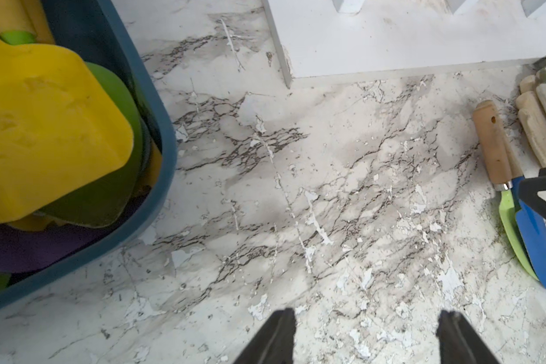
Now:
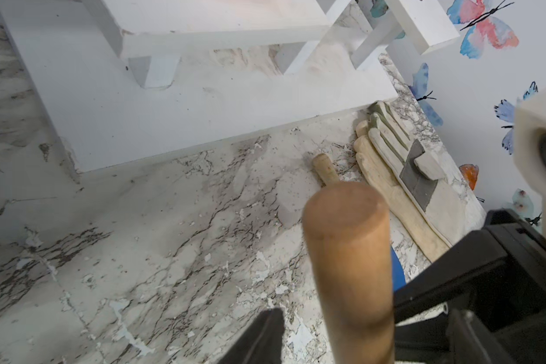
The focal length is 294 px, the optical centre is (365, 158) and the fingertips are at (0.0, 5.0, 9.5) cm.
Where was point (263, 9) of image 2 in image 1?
out of view
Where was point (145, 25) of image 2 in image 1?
out of view
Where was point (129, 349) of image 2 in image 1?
[316, 234]
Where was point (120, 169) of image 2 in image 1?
[317, 82]
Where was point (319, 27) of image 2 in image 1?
out of view
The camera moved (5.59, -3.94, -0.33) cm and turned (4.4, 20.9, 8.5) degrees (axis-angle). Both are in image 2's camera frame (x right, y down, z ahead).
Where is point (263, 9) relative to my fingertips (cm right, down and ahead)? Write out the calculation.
Match in image 1: out of view, so can't triangulate
Depth by eye ≈ 19.6 cm
Right of the camera ≈ -6.8 cm
Down from the camera ≈ -9.3 cm
Offset = (right, down, depth) - fingertips = (-6.8, -9.3, 19.6) - (0.0, 5.0, 9.5) = (-6.8, -14.3, 10.1) cm
Between the fingers? no
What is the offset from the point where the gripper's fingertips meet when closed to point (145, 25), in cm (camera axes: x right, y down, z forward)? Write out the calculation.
Match in image 1: out of view, so can't triangulate
Depth by eye ≈ 13.5 cm
Right of the camera ≈ -10.1 cm
Down from the camera ≈ -5.7 cm
Offset = (right, down, depth) - fingertips = (-10.1, -5.7, 13.5) - (0.0, 5.0, 9.5) = (-10.1, -10.7, 4.0) cm
Between the fingers? no
